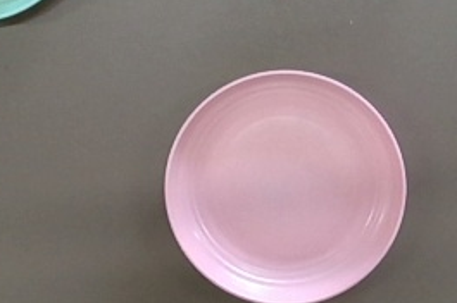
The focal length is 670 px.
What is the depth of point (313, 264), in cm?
56.7
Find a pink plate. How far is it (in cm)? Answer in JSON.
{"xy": [287, 181], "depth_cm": 56.8}
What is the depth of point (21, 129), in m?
0.571
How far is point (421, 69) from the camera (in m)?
0.559
